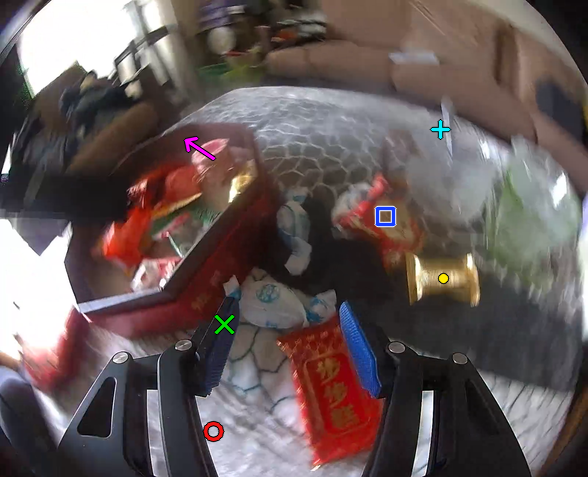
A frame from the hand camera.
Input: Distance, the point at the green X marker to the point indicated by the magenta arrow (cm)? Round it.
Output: Somewhere around 29 cm.
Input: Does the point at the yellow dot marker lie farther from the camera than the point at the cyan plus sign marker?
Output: No
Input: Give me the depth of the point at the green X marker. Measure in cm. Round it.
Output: 9 cm.
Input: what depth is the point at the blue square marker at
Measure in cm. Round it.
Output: I'd say 16 cm.
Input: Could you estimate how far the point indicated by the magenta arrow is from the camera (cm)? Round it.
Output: Approximately 28 cm.
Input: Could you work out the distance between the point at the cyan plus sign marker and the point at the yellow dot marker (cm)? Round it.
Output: That's roughly 30 cm.
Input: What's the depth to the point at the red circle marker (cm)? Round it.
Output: Maybe 12 cm.
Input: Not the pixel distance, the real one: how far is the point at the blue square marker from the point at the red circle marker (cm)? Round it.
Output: About 22 cm apart.
